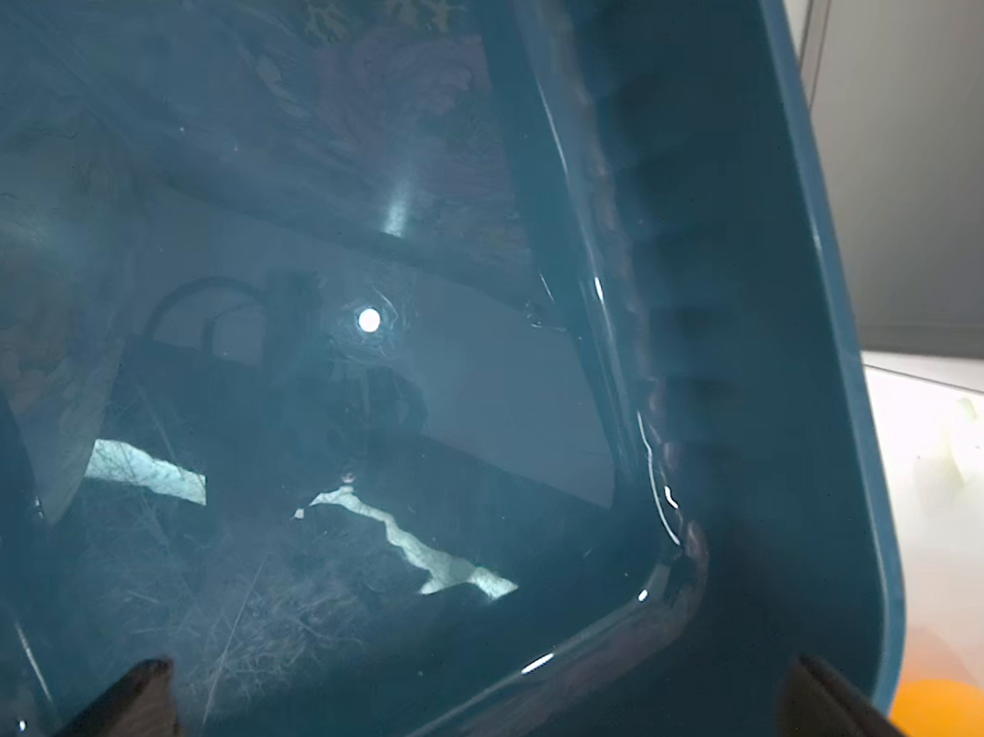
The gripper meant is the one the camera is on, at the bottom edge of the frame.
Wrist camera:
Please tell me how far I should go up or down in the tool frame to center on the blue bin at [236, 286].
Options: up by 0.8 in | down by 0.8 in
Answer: up by 0.8 in
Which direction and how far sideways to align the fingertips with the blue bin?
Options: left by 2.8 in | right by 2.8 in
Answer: left by 2.8 in
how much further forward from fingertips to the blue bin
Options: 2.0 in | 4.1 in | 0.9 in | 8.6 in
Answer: 4.1 in
